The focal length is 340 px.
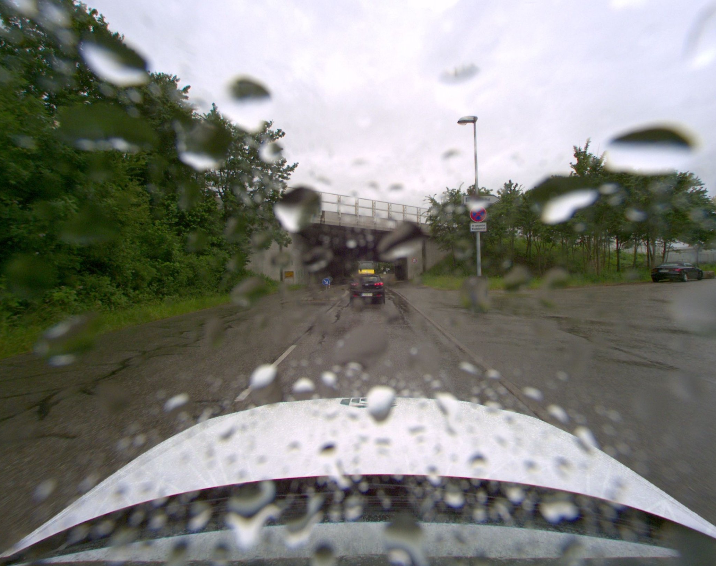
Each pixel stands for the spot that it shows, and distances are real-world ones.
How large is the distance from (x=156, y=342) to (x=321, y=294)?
39.0 feet

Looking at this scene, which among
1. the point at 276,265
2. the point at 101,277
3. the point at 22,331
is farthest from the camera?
the point at 276,265

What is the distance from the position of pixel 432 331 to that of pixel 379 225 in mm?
36467

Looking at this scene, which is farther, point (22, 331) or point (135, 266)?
point (135, 266)

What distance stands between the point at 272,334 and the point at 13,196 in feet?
25.3

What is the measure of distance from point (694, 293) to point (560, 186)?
1232 cm

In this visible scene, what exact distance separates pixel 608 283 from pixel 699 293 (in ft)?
30.1

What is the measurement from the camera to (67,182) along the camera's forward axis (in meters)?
9.45

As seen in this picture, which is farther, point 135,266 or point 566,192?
point 566,192

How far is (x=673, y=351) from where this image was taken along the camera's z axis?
589cm

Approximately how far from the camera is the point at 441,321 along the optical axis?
9.73m

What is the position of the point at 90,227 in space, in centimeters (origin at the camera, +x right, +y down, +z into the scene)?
(-775, -159, 981)

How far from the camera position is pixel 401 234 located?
156 feet

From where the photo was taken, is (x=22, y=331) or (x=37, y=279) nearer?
(x=22, y=331)

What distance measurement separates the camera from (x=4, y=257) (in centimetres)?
836

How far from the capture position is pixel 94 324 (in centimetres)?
943

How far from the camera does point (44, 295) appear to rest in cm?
894

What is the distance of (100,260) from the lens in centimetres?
1179

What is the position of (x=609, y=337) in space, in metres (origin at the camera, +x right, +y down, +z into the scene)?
(5.34, 1.13, 7.10)

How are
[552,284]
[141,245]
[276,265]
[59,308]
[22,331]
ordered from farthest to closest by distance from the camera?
1. [276,265]
2. [552,284]
3. [141,245]
4. [59,308]
5. [22,331]

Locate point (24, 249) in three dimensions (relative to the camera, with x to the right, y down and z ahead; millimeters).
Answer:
(-8002, -812, 8180)

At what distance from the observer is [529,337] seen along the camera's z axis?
23.6 feet

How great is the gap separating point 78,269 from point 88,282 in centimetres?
45
